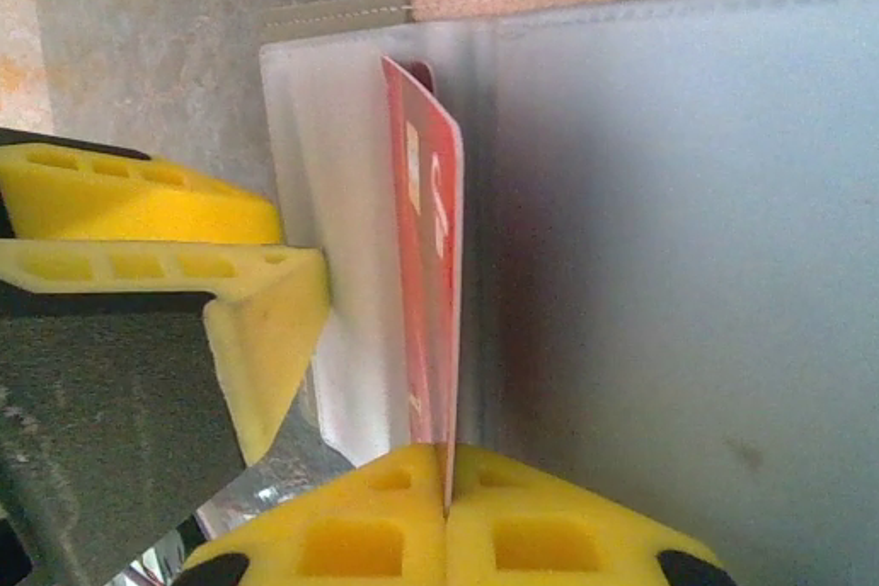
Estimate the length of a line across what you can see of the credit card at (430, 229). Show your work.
True size: about 5.0 cm
Endpoints: (420, 83), (451, 497)
Apparent size = sqrt((451 - 420)^2 + (497 - 83)^2) = 415 px
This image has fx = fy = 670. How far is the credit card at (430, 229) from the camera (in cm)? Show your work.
Depth = focal length * true size / apparent size = 670 * 5.0 / 415 = 8.1 cm
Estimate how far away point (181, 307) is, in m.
0.102
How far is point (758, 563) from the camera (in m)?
0.078
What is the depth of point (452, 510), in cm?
7.2
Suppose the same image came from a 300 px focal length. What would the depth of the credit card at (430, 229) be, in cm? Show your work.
Depth = focal length * true size / apparent size = 300 * 5.0 / 415 = 3.6 cm
